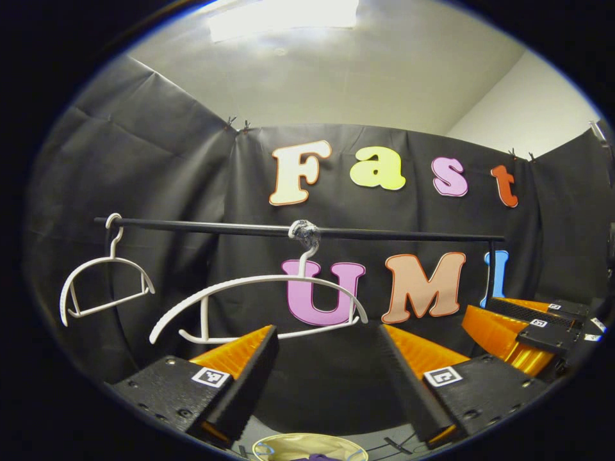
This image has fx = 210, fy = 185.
The rail near column 333, row 233 — depth, in m?
0.308
Check whether the distance from the camera to pixel column 213, row 324 is below 2 metres. (Y/N)
Y.
Find the depth of pixel column 300, row 252. (in m)
0.741
Tell me the distance from the camera to pixel column 287, row 285. (in m)
0.706
